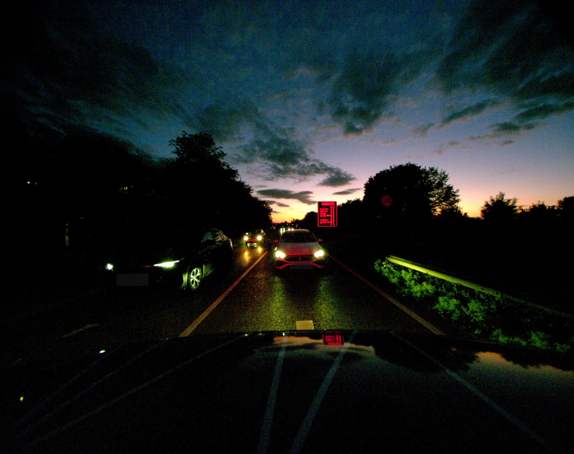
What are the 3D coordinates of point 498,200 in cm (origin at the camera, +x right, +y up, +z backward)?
(2978, 405, -2855)

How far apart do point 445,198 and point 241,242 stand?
2747cm

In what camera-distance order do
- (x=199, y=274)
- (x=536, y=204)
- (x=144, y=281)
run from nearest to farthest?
(x=144, y=281), (x=199, y=274), (x=536, y=204)

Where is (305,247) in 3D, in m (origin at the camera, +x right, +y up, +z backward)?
(0.66, -0.69, -7.61)

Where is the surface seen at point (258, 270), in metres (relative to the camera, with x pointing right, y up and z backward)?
(-1.18, -1.63, -8.05)

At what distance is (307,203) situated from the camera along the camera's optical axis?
26561mm

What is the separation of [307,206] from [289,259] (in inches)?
796

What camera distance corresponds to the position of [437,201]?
26801 millimetres

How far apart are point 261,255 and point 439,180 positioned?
104ft

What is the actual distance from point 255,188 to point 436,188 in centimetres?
4636

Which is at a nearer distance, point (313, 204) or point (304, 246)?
point (304, 246)

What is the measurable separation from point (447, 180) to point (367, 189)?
12.9 meters

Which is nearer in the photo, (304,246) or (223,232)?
(304,246)

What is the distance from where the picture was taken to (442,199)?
27699 millimetres

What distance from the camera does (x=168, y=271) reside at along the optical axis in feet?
14.4

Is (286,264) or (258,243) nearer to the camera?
(286,264)

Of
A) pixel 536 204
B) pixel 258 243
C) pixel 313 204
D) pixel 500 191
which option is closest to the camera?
pixel 258 243

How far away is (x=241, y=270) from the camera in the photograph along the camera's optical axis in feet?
26.4

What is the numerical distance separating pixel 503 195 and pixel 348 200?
33.3m

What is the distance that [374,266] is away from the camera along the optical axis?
6440 millimetres

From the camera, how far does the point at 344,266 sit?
27.4 feet

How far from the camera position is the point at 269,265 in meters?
9.10

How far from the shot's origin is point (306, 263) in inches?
260
